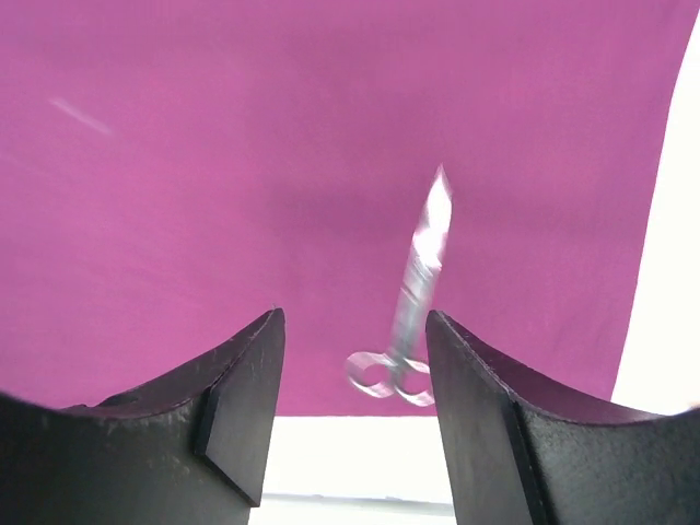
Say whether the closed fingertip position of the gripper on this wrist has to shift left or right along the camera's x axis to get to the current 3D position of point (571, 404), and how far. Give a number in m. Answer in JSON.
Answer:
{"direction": "right", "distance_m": 0.036}

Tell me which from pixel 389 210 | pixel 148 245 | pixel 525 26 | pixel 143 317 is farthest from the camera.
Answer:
pixel 143 317

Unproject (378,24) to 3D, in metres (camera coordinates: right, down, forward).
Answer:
(0.009, -0.109, 0.189)

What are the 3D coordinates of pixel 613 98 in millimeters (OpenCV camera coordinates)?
(115, -77, 192)

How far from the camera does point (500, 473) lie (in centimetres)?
7.4

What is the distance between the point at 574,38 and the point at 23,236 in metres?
0.312

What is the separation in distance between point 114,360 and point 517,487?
287 millimetres

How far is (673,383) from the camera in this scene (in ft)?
0.815

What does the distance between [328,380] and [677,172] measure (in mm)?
218

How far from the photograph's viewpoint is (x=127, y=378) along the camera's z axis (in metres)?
0.289

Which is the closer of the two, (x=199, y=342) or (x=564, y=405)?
(x=564, y=405)

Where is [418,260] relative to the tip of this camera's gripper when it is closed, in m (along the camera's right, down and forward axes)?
(0.034, -0.022, 0.084)

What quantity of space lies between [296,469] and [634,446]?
30.1 cm

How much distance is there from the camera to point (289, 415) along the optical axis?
11.29 inches

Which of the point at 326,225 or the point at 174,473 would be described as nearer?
the point at 174,473

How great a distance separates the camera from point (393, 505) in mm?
312

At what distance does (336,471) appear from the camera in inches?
11.98

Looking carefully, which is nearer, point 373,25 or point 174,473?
point 174,473

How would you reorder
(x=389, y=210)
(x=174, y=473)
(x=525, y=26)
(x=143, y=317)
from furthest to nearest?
(x=143, y=317), (x=389, y=210), (x=525, y=26), (x=174, y=473)

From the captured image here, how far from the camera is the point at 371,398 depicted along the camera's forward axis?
0.274 m

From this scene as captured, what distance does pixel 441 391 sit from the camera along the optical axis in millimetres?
126

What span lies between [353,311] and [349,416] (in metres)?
0.079

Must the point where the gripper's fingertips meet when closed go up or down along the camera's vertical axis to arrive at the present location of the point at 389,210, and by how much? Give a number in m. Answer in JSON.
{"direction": "up", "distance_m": 0.048}

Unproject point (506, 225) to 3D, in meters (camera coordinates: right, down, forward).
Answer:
(0.076, -0.022, 0.221)

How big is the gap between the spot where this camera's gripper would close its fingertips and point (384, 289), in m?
0.094

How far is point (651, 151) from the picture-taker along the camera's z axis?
200mm

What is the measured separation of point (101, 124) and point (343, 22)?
0.135 meters
